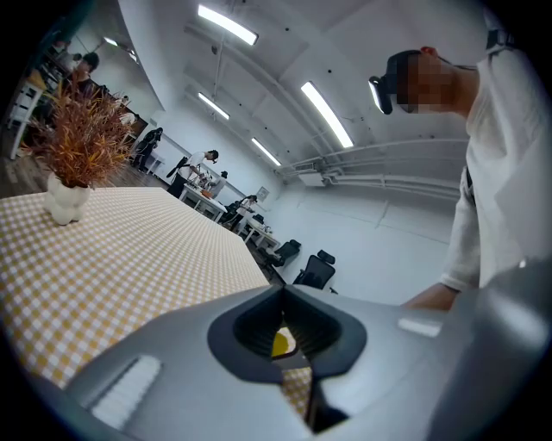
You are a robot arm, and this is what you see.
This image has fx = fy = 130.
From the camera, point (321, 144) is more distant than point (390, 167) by 0.7 m.
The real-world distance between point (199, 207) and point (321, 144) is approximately 4.1 m.
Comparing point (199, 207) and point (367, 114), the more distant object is point (199, 207).
